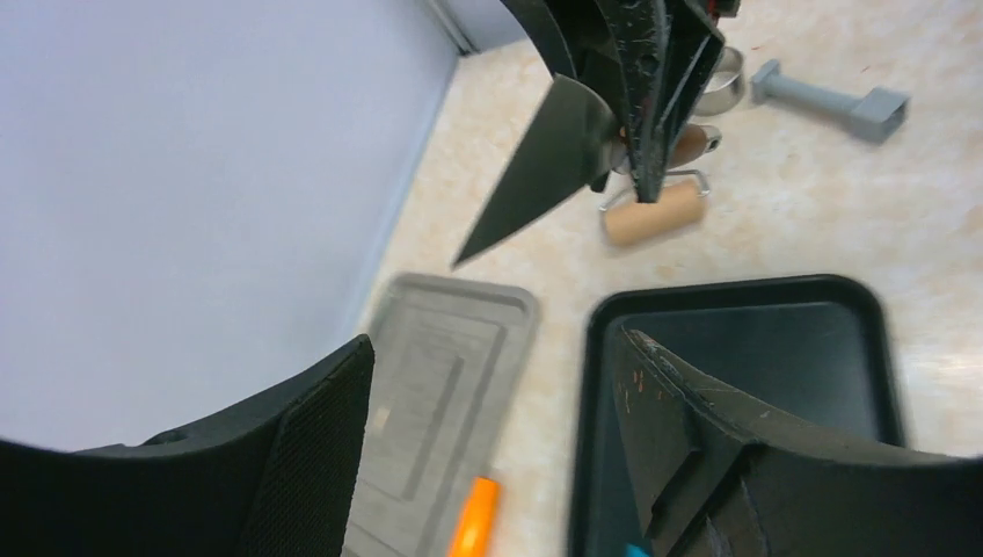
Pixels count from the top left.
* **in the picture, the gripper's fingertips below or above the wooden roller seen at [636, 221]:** Below.
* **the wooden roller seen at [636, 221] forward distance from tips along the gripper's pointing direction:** 28.9 cm.
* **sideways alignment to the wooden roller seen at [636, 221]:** Right 13.8 cm.
